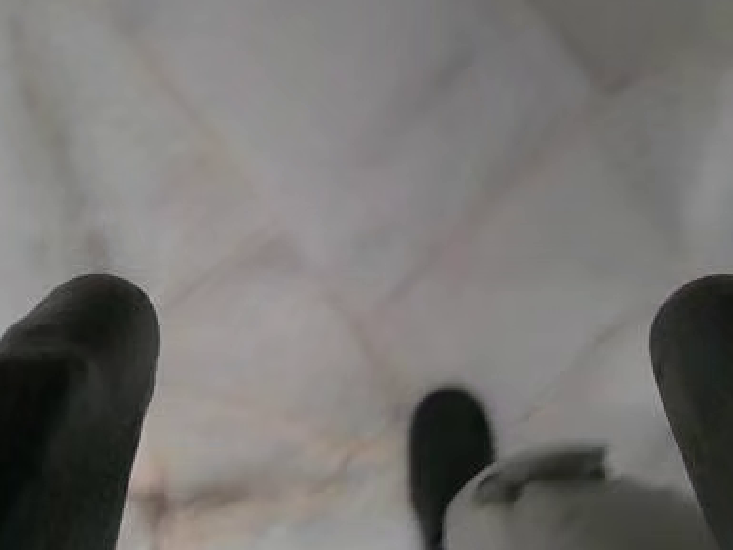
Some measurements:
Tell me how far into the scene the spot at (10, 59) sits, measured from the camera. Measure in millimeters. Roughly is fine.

630

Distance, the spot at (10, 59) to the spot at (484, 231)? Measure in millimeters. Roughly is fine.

411

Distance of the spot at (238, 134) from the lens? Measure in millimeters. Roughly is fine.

625

